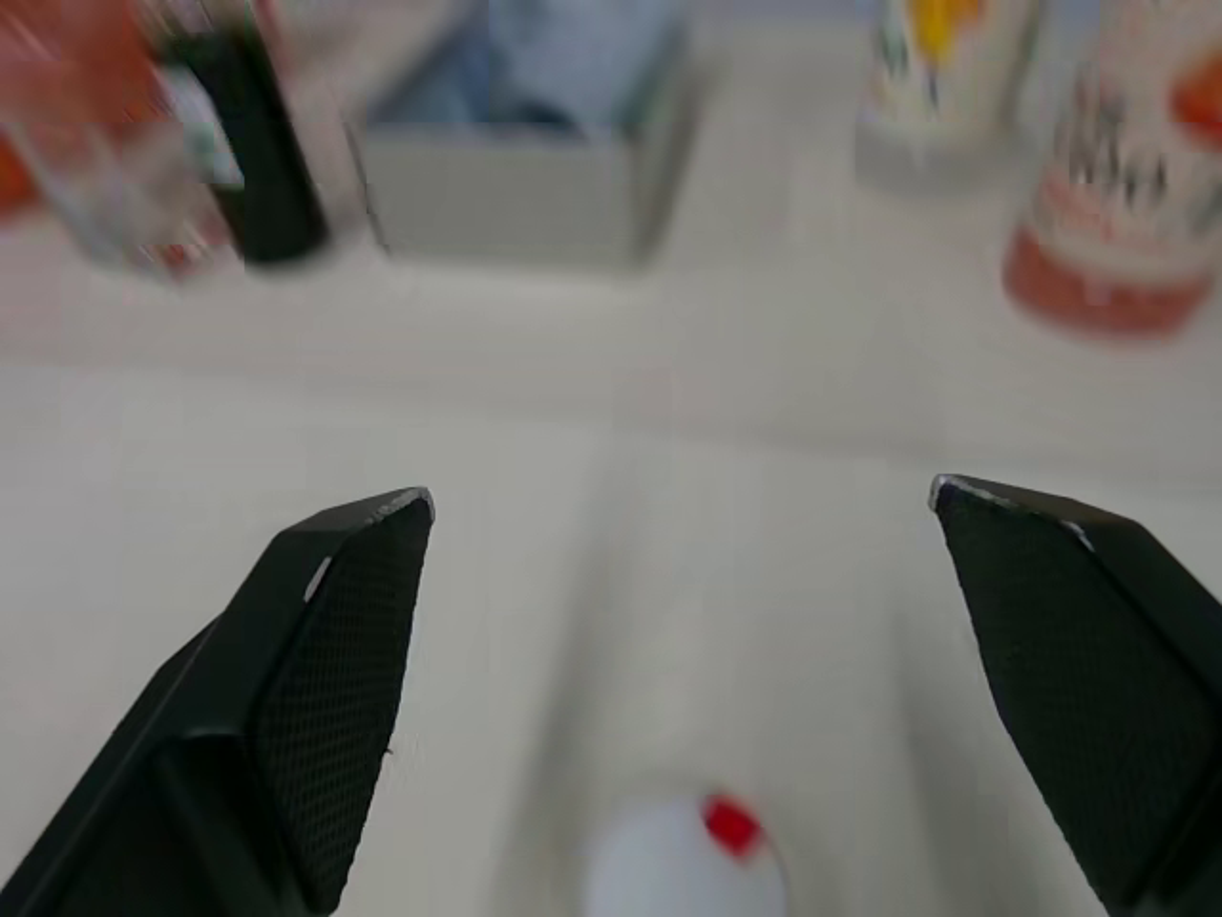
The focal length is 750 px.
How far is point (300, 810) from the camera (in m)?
0.063
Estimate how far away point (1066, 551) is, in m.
0.073
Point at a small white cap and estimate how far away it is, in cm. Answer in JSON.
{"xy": [682, 864], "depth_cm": 13.1}
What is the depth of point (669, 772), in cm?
15.4
